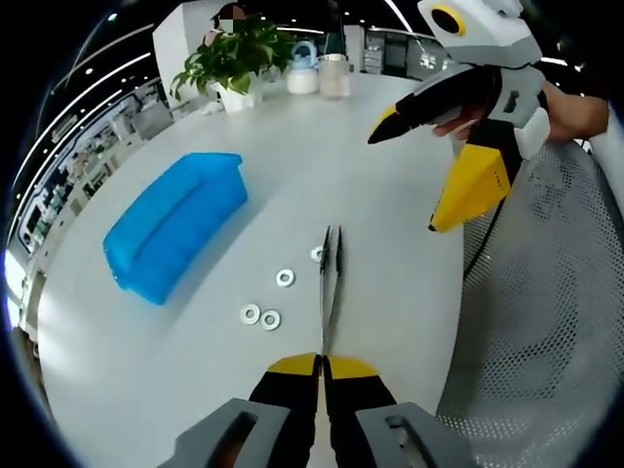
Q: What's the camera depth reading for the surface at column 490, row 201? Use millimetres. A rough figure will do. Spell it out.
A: Seventy-one millimetres.
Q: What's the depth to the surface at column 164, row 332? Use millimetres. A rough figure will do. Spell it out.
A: One hundred thirty-two millimetres.
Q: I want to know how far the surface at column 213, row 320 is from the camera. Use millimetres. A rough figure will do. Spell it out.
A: One hundred forty millimetres.
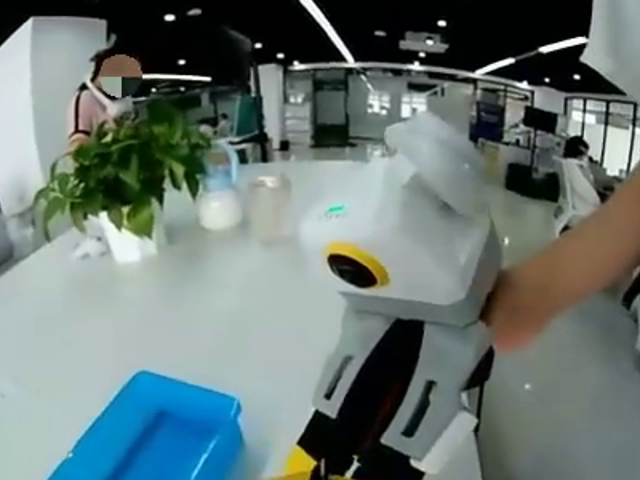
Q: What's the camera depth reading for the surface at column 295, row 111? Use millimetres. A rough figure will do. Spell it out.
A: Five thousand nine hundred seventy-four millimetres.
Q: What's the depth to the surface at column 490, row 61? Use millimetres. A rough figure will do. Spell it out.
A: Five thousand one hundred sixty-eight millimetres.
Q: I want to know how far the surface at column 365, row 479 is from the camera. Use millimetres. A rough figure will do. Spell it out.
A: One hundred seventeen millimetres.
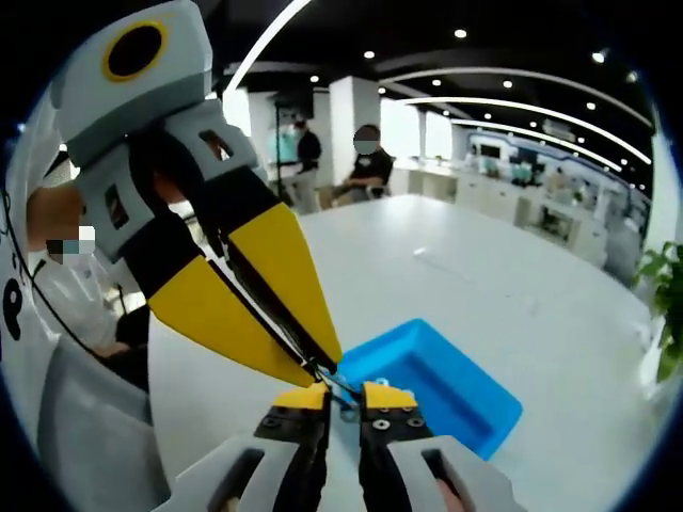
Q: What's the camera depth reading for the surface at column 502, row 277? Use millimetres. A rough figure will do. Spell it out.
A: Four hundred thirteen millimetres.
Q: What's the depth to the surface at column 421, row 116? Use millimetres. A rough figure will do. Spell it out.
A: Four thousand thirty millimetres.
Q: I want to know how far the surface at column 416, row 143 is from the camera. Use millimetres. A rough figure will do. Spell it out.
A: Four thousand three hundred sixteen millimetres.
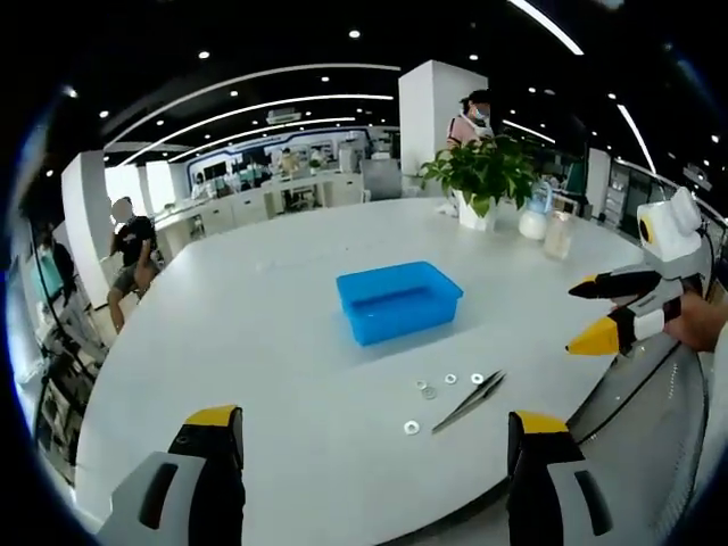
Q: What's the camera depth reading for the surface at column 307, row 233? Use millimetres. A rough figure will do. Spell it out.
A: Seven hundred sixty-five millimetres.
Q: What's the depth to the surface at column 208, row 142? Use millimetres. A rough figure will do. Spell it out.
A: Three thousand four hundred eighty-seven millimetres.
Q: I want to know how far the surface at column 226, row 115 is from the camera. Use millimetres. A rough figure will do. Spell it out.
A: Two thousand nine hundred six millimetres.
